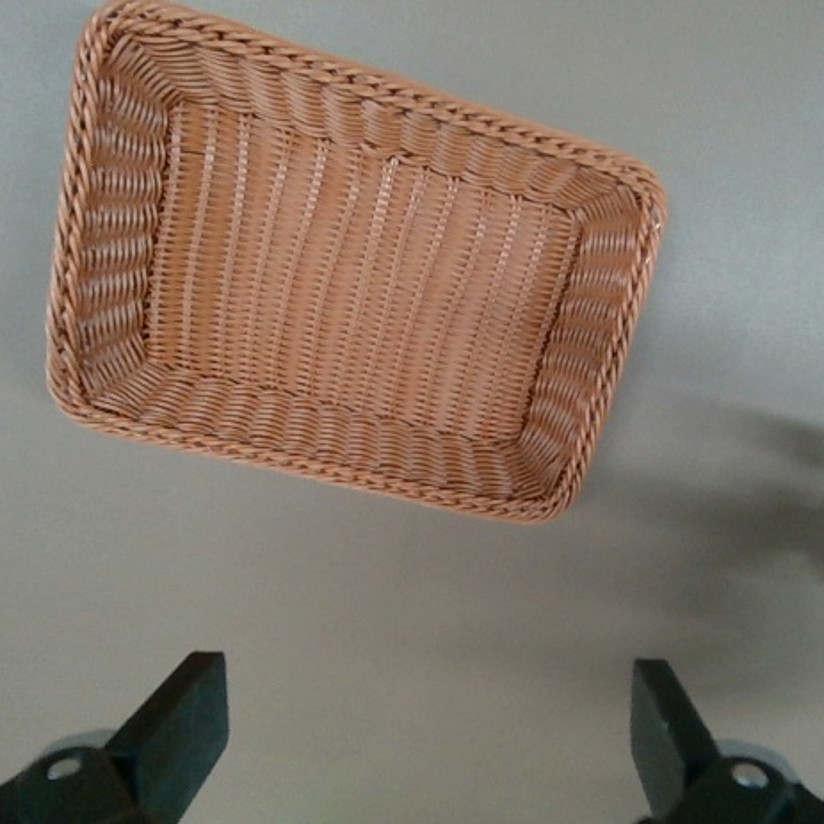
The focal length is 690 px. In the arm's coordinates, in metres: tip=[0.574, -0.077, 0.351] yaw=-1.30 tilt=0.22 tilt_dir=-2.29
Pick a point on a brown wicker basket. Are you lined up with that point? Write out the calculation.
Brown wicker basket: pixel (79, 267)
Going straight down, the gripper lands at: (398, 392)
Offset right in the picture ~ -0.180 m
Offset up in the picture ~ 0.095 m
Picture right, in the arm's axes = (cos(yaw), sin(yaw)) = (cos(-1.30), sin(-1.30)) = (0.267, -0.964)
Picture up, in the arm's axes = (-sin(yaw), cos(yaw)) = (0.964, 0.267)
Move = offset right * picture right + offset up * picture up = -0.180 * (0.267, -0.964) + 0.095 * (0.964, 0.267) = (0.044, 0.199) m
Target = tip + move = (0.574, -0.077) + (0.044, 0.199) = (0.618, 0.122) m
Distance to move = sqrt(0.044**2 + 0.199**2) = 0.204 m
Lined up (within 0.02 m)? 0.204 >= 0.02, so no
